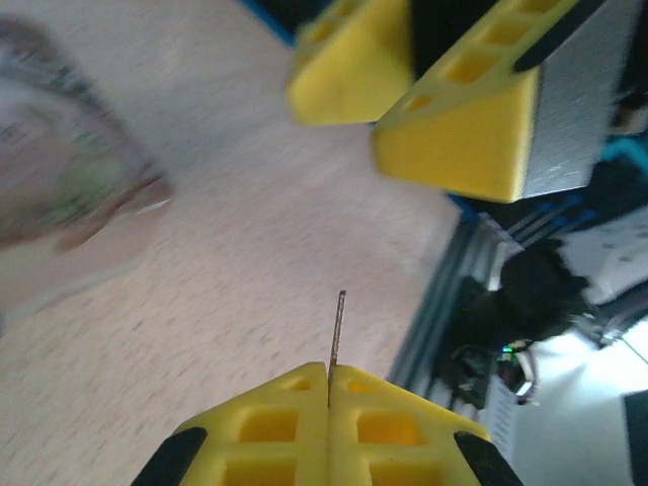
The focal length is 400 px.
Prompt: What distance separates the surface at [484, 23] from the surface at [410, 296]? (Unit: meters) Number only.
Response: 0.402

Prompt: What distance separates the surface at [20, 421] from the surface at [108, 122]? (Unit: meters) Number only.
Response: 0.189

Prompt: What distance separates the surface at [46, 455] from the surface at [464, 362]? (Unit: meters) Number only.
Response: 0.382

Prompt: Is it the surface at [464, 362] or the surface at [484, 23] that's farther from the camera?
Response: surface at [464, 362]

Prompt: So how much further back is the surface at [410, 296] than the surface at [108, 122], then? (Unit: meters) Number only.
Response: 0.213

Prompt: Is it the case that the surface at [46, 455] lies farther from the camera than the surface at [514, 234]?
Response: no

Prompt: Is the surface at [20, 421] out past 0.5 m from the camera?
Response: no

